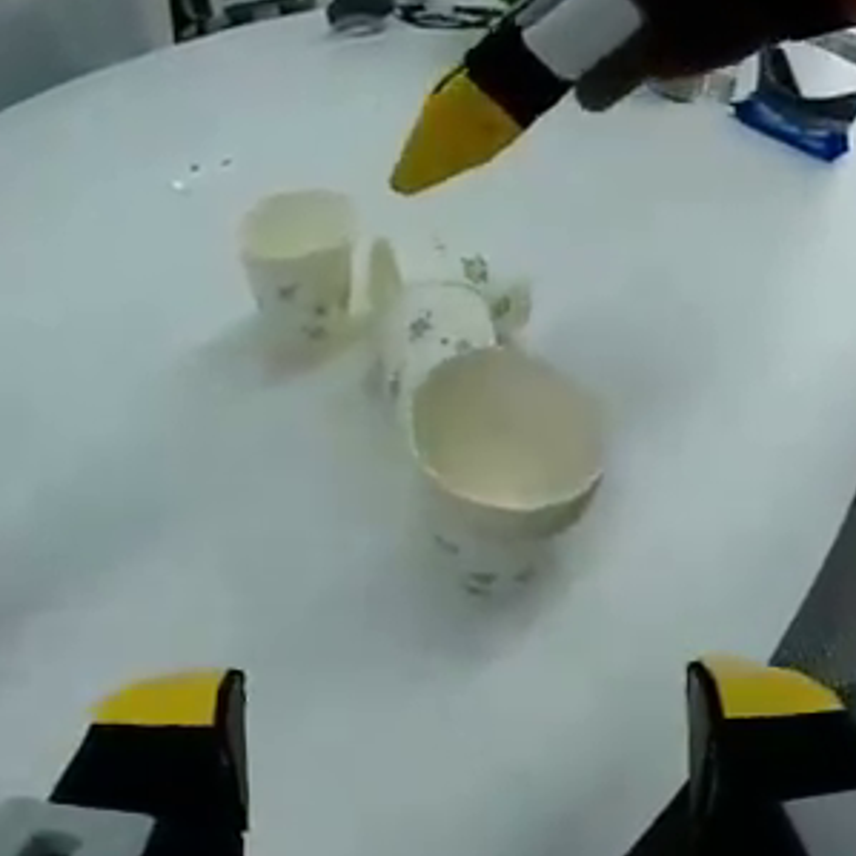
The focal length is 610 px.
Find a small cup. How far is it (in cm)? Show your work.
Position in the image: (296, 233)
Opposite edges: (244, 269), (350, 269)
Size in the image = 350 - 244 = 106 px
Actual size ≈ 5.8 cm
Depth = focal length · actual size / size in the image = 610 · 5.8 / 106 = 33.4 cm
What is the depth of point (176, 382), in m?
0.343
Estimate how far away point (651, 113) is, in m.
0.706
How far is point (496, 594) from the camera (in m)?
0.269
